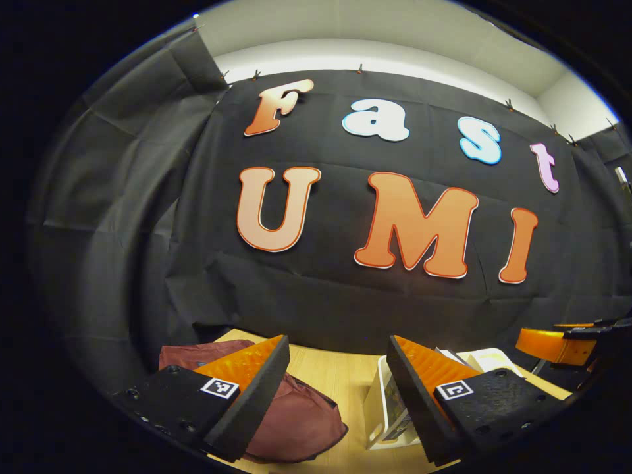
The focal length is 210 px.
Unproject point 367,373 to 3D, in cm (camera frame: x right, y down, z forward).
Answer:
(14.4, 47.6, 50.5)

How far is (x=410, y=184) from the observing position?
57.0 centimetres

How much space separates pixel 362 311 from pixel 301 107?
86.6cm

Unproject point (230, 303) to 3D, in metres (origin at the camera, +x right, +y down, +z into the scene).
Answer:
(-0.332, 0.283, 0.719)

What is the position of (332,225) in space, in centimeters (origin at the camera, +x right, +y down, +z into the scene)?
(4.8, -3.9, 62.9)

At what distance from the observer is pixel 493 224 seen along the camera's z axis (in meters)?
0.484

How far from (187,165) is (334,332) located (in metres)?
0.856

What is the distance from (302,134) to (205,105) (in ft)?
1.701

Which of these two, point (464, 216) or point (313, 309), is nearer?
point (464, 216)

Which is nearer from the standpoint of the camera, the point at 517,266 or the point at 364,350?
the point at 517,266

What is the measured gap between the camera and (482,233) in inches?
19.66

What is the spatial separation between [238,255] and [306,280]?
25.5 centimetres

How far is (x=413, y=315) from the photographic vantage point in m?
0.598

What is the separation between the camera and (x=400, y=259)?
59.1 cm

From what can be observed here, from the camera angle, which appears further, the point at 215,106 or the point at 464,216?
the point at 215,106

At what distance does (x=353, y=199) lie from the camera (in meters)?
0.614

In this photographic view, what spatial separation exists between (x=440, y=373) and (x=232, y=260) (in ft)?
2.358

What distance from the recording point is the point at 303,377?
0.478m

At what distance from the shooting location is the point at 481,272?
50.3 cm

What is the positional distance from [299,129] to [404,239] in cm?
55.7

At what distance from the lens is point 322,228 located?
63.4cm
